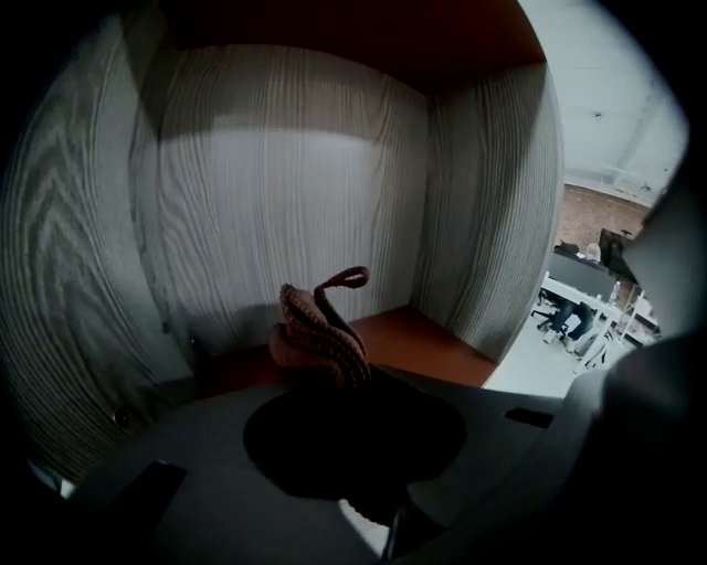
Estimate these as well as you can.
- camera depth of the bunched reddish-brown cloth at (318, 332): 8.8 cm
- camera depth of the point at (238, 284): 11.6 cm
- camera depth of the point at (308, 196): 11.8 cm
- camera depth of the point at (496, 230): 10.8 cm
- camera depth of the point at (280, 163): 9.9 cm
